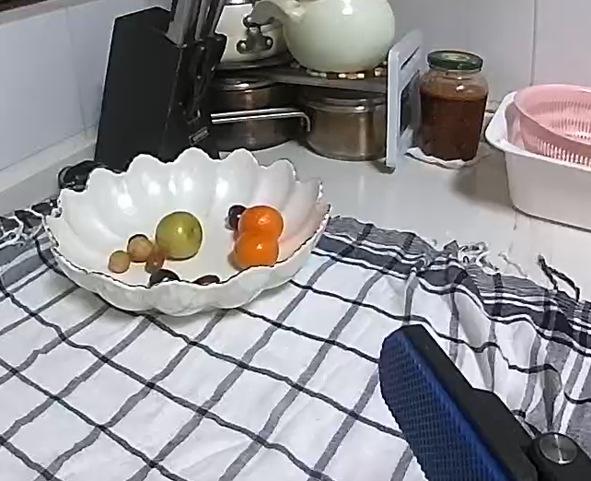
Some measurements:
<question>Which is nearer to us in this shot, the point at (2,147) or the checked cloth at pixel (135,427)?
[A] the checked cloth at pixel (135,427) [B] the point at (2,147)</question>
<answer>[A] the checked cloth at pixel (135,427)</answer>
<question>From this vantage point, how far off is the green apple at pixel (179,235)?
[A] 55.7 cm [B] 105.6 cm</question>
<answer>[A] 55.7 cm</answer>
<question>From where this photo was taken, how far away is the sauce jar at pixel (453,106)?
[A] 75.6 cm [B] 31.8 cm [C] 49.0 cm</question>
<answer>[A] 75.6 cm</answer>
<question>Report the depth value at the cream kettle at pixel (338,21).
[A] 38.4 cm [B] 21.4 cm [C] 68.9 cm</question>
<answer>[C] 68.9 cm</answer>
